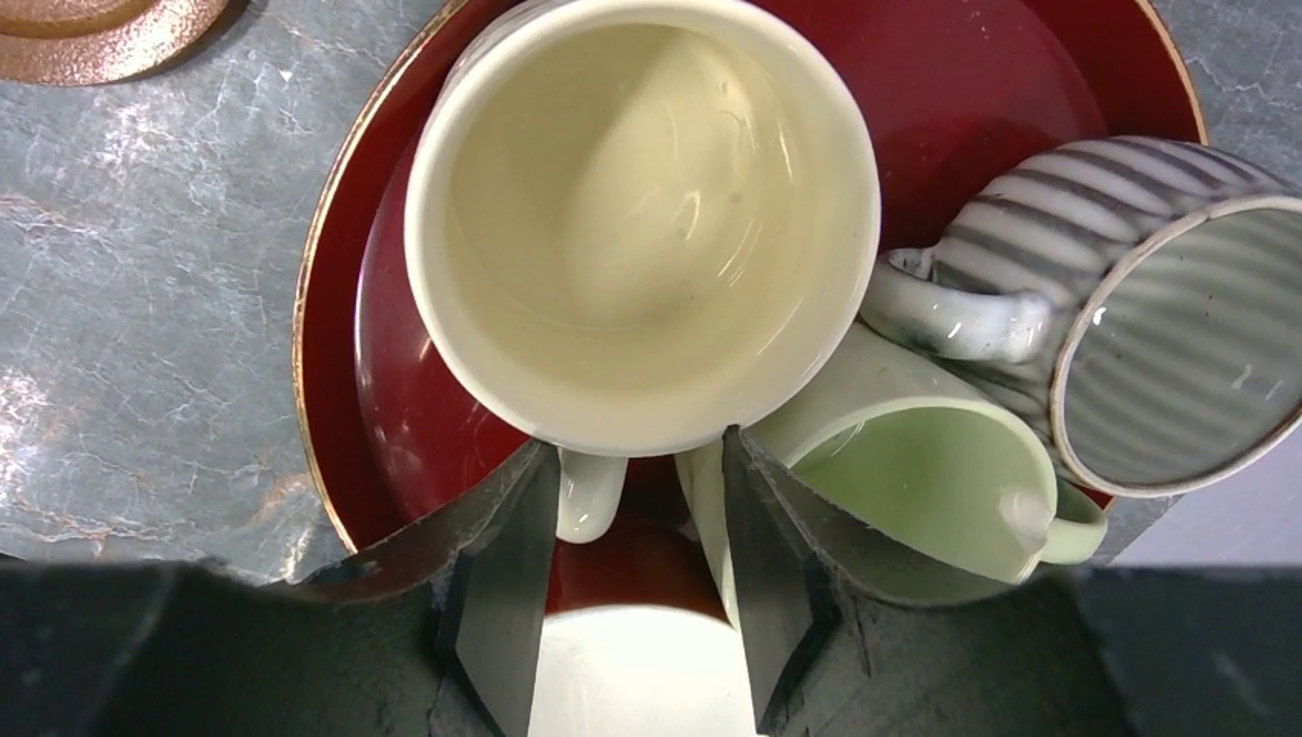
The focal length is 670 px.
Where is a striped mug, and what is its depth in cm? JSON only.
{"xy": [1100, 295], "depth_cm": 15.7}
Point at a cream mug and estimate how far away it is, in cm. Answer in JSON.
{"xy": [644, 214], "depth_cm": 16.0}
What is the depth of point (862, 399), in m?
0.15
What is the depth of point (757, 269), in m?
0.15
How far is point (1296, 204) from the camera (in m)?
0.15
